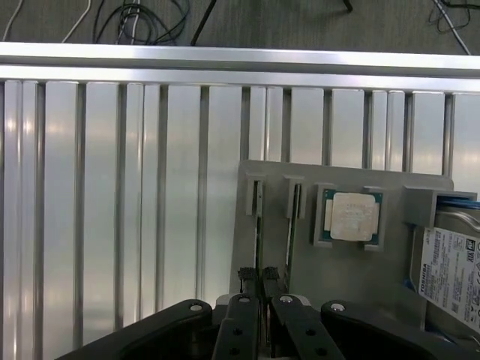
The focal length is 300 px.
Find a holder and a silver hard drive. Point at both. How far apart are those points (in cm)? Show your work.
Holder: at (337, 277), depth ~ 28.1 cm
Silver hard drive: at (450, 273), depth ~ 22.2 cm
Difference in the image plane ~ 7.0 cm
Depth difference = 28.1 - 22.2 = 5.9 cm
Straight-line distance = sqrt(difference in the image plane**2 + depth difference**2) = sqrt(7.0**2 + 5.9**2) = 9.2 cm
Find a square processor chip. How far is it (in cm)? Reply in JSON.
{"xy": [352, 217], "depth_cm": 26.6}
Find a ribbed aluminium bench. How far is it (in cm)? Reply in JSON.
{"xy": [113, 187], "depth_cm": 28.5}
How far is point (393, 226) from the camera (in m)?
0.280
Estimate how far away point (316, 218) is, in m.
0.269
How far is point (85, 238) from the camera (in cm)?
28.6
